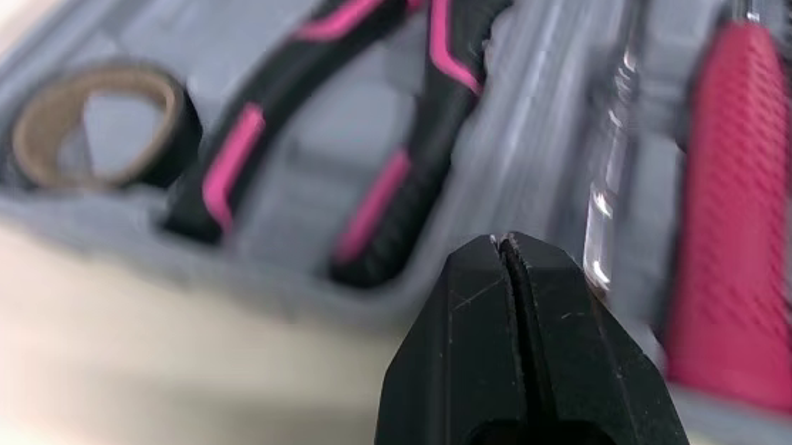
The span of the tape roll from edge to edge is 4.2cm.
